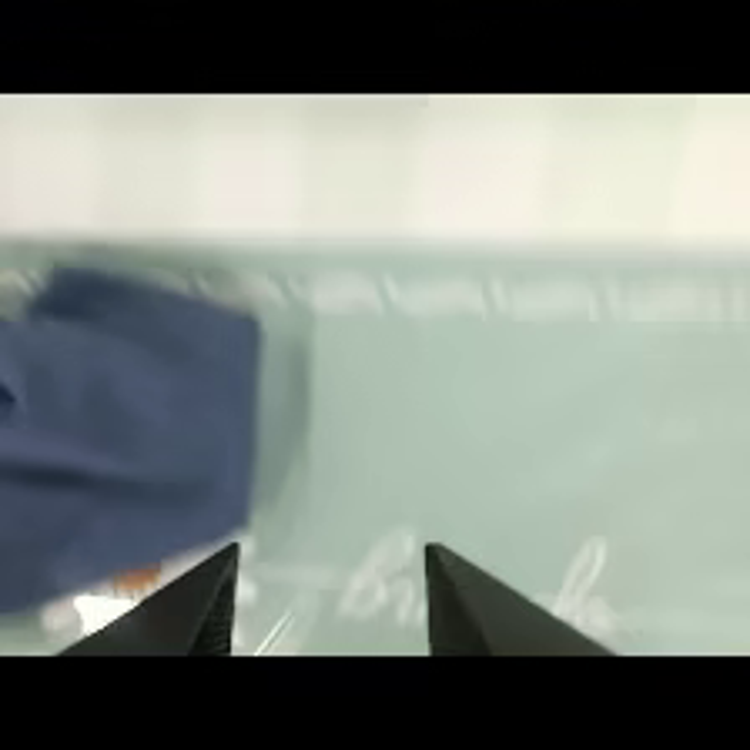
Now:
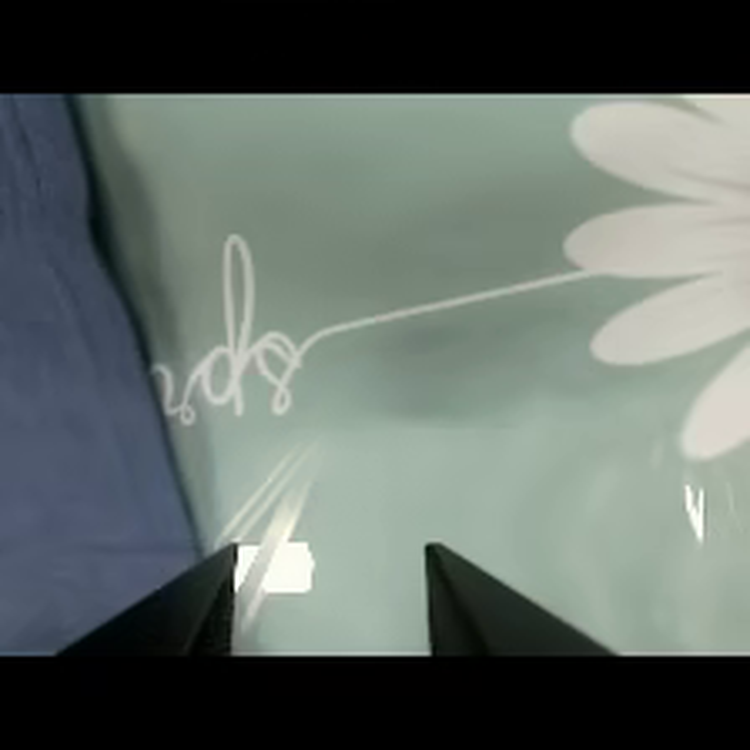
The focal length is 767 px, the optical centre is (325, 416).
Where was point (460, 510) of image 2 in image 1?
out of view
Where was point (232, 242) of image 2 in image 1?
[587, 536]
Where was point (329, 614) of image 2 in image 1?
out of view
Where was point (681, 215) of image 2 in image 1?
out of view
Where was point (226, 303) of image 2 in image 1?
[559, 569]
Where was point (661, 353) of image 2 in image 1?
out of view
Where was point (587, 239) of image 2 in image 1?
out of view
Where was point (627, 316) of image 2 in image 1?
out of view
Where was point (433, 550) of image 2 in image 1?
on the gripper
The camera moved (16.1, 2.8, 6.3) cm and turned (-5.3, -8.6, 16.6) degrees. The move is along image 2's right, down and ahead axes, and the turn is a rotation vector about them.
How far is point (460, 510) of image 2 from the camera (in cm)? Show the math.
In image 1: out of view, so can't triangulate
Estimated depth ≈ 20.8 cm
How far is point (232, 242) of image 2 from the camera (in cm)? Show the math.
In image 1: (587, 536)
Lens distortion: small
Without the rotation = (587, 536) rotated by (5.3, 8.6, -16.6) degrees = (735, 369)
Parallax in x = 735 − 232 = 503 px
Pixels from centre = 735 − 325 = 410 px
Depth = (focal length × move right − pixels from centre × move ahead) ÷ parallax = (767 × 16.1 − 410 × 6.3) ÷ 503 = (12348.7 − 2583) ÷ 503 = 9765.7 ÷ 503 = 19.4 cm
